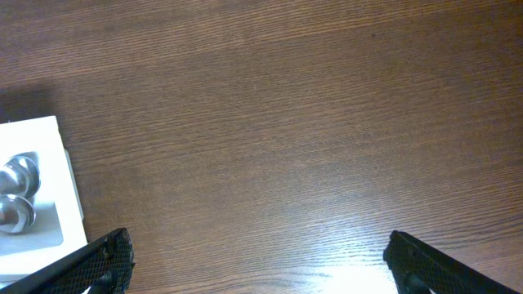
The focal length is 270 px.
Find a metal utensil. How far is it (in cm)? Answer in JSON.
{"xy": [17, 211], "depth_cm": 24.9}
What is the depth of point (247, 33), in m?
0.287
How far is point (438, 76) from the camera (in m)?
0.299
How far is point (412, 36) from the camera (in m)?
0.296
